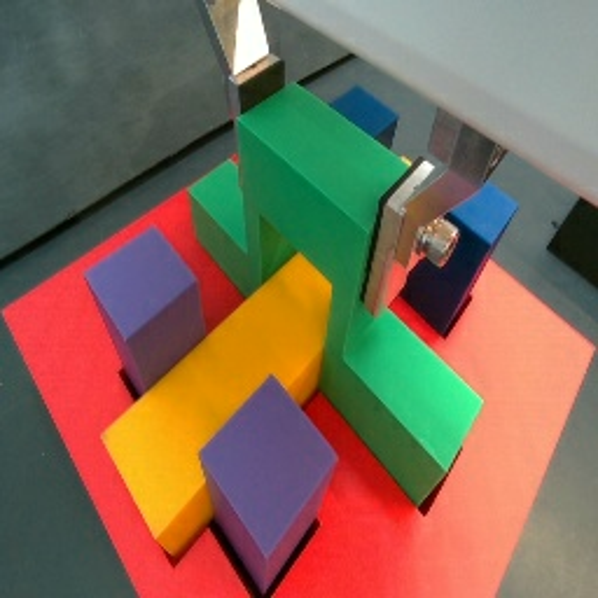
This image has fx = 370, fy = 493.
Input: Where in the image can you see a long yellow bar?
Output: (x=223, y=386)
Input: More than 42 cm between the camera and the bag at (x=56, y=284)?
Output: I can't see the bag here.
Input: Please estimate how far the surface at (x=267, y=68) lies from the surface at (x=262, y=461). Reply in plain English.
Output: Around 10.5 cm.
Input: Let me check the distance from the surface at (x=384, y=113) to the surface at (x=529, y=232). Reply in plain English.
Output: It's about 21.2 cm.
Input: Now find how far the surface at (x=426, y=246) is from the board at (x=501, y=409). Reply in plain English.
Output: Approximately 11.2 cm.
